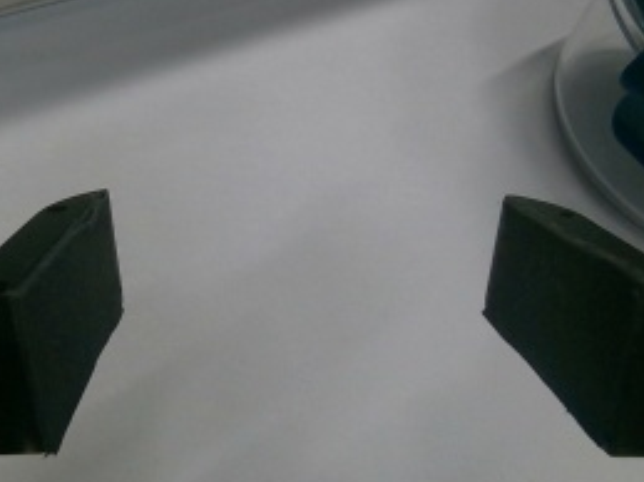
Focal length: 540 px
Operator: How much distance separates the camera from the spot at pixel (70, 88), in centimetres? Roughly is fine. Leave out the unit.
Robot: 18
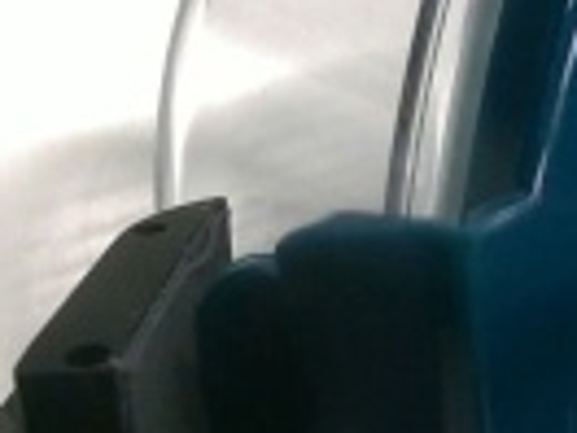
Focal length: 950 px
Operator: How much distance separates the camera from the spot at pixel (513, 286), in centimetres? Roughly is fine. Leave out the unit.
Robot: 8
